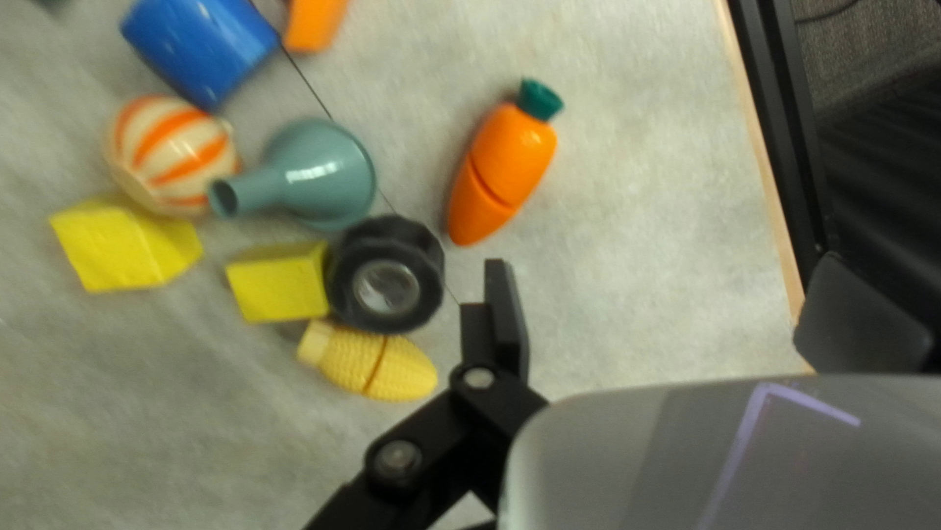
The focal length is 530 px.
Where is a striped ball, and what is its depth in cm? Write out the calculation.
Pixel: (171, 149)
Endpoints: (144, 206), (196, 108)
Size in the image = sqrt((196 - 144)^2 + (206 - 108)^2) = 111 px
Real size: about 4.4 cm
Depth = focal length * real size / size in the image = 530 * 4.4 / 111 = 21.0 cm
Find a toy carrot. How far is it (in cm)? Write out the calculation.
Pixel: (507, 159)
Endpoints: (471, 147), (536, 185)
Size in the image = sqrt((536 - 471)^2 + (185 - 147)^2) = 75 px
Real size: about 3.2 cm
Depth = focal length * real size / size in the image = 530 * 3.2 / 75 = 22.6 cm
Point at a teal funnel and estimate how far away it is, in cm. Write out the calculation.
Pixel: (311, 179)
Endpoints: (288, 211), (300, 121)
Size in the image = sqrt((300 - 288)^2 + (211 - 121)^2) = 91 px
Real size: about 4.0 cm
Depth = focal length * real size / size in the image = 530 * 4.0 / 91 = 23.3 cm
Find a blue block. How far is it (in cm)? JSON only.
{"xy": [204, 39], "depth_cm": 19.2}
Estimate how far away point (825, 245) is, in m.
0.280
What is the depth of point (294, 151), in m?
0.224
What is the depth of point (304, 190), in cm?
22.4
